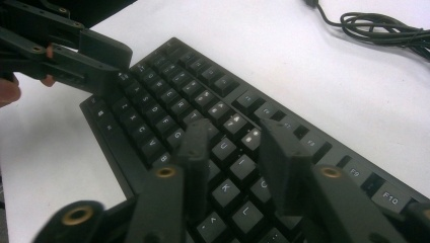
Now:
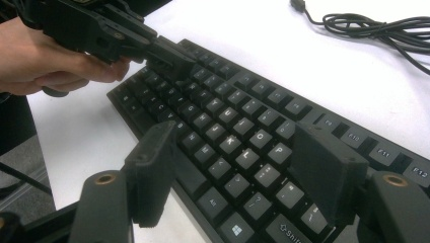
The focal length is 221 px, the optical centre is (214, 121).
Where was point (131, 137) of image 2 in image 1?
[106, 162]
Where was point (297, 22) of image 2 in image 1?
[308, 20]
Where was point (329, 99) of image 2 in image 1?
[348, 128]
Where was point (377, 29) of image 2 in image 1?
[411, 37]
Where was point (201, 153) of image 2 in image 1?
hidden
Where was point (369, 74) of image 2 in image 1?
[399, 96]
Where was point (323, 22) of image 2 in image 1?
[340, 23]
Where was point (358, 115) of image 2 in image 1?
[386, 153]
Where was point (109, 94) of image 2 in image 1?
[82, 105]
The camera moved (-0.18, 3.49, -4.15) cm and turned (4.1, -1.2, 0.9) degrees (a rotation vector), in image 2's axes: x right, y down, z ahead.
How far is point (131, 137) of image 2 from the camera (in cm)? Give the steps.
Same point in image 1: (106, 162)
Lens distortion: small
With the camera's turn undone = (106, 162) rotated by (-4.1, 1.2, -0.9) degrees = (111, 180)
Parallax in y = 180 − 137 = 43 px
Pixels from centre = 180 − 121 = 59 px
Depth = (focal length × move down − pixels from centre × move ahead) / parallax = (221 × 3.49 − 59 × (-4.15)) / 43 = (771.29 − (-244.85)) / 43 = 1016.14 / 43 = 23.6 cm
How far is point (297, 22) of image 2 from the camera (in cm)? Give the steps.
Same point in image 1: (308, 20)
Lens distortion: small
With the camera's turn undone = (308, 20) rotated by (-4.1, 1.2, -0.9) degrees = (309, 36)
Parallax in y = 36 − 22 = 14 px
Pixels from centre = 36 − 121 = -85 px
Depth = (focal length × move down − pixels from centre × move ahead) / parallax = (221 × 3.49 − (-85) × (-4.15)) / 14 = (771.29 − 352.75) / 14 = 418.54 / 14 = 29.9 cm
